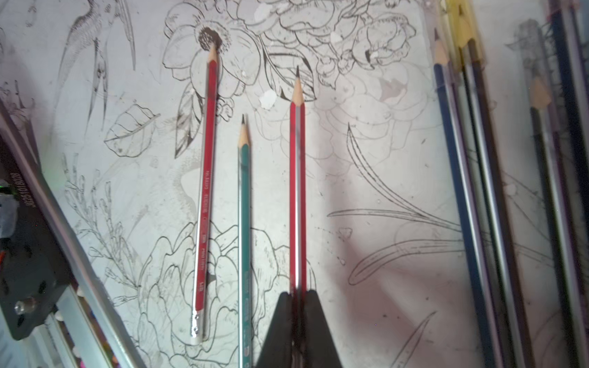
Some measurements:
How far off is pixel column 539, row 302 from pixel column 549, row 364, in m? 0.02 m
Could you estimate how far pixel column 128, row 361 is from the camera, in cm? 17 cm
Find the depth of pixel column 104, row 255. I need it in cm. 18 cm
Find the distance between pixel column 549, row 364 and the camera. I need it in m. 0.10 m
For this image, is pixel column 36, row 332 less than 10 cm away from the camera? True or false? false
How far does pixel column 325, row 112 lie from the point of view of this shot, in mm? 132 mm
